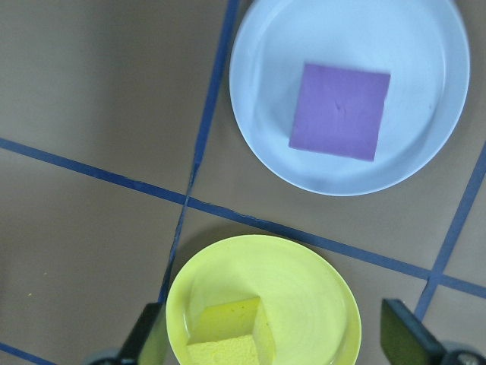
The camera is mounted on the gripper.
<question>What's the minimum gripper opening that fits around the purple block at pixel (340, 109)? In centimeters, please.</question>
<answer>6.8 centimeters</answer>
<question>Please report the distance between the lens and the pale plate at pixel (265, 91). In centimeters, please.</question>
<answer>31.1 centimeters</answer>
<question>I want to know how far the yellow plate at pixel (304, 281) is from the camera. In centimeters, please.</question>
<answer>33.9 centimeters</answer>
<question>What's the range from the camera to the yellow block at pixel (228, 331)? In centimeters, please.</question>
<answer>31.3 centimeters</answer>
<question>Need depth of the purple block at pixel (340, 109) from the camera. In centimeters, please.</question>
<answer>28.4 centimeters</answer>
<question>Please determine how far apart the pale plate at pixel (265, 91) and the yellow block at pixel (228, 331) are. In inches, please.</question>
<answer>8.5 inches</answer>
